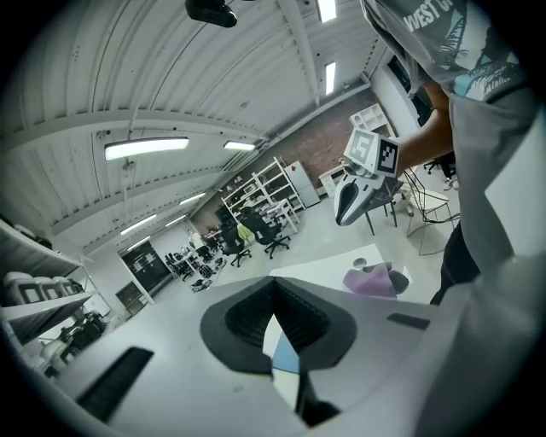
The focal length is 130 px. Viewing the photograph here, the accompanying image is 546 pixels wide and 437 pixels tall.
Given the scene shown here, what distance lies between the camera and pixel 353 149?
8.19 inches

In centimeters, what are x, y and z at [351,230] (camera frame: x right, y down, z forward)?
(129.4, 22.8, 196.7)

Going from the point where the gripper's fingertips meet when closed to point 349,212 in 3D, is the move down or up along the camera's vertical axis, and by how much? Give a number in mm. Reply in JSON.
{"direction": "up", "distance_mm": 61}

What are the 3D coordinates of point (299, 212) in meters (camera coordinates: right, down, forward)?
(0.910, -0.153, 4.443)

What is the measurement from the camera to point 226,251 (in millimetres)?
3045

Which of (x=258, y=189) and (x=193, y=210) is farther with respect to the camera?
(x=193, y=210)

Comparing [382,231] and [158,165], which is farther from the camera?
[158,165]

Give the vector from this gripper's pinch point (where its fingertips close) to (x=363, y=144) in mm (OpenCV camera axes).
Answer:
(149, -180, 73)

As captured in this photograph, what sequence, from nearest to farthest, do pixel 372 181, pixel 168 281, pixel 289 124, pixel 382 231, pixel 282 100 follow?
pixel 372 181, pixel 382 231, pixel 282 100, pixel 289 124, pixel 168 281

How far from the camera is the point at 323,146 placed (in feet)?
12.874

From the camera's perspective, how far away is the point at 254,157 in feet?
15.471

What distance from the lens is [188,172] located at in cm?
328.0

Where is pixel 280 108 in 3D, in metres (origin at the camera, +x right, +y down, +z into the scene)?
(0.167, -2.818, 2.790)

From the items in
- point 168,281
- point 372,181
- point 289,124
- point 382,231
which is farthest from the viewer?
point 168,281

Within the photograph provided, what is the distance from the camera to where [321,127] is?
12.105ft

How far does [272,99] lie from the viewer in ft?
7.488

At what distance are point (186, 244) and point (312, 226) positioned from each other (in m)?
5.698

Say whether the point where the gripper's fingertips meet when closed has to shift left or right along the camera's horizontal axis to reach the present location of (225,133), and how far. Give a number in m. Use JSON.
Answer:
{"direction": "left", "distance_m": 1.127}

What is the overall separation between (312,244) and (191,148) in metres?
3.264

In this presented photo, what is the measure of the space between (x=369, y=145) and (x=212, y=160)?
426.8cm

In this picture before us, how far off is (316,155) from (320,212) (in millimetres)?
2164

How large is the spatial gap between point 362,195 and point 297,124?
4590mm

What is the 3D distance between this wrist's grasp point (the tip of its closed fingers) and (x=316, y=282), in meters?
0.494

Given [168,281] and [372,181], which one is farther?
[168,281]

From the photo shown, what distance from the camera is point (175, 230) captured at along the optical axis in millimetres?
5210

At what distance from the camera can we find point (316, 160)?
13.783 feet

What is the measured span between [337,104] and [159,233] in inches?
340.75
